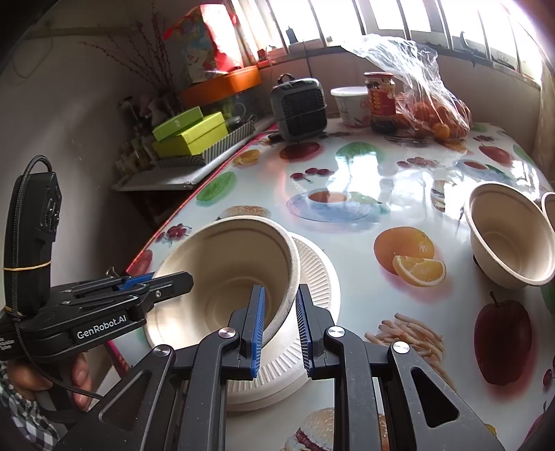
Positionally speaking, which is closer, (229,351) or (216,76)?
(229,351)

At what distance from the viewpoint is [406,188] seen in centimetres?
24.2

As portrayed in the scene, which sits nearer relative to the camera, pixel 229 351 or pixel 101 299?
pixel 229 351

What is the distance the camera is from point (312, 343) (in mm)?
74

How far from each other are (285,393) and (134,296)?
0.119m

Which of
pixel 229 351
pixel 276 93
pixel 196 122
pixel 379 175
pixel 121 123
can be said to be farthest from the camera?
pixel 121 123

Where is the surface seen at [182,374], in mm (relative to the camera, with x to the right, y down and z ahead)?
(-35, 51, 61)

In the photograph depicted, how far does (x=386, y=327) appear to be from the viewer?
141 millimetres

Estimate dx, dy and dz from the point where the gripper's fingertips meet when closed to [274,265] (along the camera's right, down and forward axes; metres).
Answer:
(-0.003, -0.014, 0.034)

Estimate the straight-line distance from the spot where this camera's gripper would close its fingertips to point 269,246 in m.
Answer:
0.046

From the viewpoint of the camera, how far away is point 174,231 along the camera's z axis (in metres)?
0.328

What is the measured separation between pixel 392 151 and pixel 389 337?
313 mm

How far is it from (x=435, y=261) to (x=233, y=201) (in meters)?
0.291

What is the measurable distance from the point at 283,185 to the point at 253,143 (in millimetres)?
252

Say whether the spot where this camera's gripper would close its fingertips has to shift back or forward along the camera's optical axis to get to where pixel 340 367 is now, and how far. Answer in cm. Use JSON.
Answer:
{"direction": "back", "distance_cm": 6.9}

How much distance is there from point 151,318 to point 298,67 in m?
0.793

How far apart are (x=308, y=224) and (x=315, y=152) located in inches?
7.77

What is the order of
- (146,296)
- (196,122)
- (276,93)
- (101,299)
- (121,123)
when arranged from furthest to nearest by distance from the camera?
(121,123) > (196,122) > (276,93) > (146,296) > (101,299)

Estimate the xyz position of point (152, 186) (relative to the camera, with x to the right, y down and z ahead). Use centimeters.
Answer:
(-40.2, -15.9, 59.2)

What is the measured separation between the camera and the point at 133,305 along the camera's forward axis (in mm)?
96

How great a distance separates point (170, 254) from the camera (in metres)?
0.179

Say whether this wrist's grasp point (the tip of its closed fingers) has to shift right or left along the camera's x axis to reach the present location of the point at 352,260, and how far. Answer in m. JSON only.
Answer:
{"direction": "right", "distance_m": 0.072}

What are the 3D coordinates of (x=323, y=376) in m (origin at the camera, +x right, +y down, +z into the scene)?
(0.017, 0.053, 0.066)

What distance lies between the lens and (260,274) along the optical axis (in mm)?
175

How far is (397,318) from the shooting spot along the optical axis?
14.3 centimetres

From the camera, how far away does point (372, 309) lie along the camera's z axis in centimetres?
15.6

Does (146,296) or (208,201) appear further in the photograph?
(208,201)
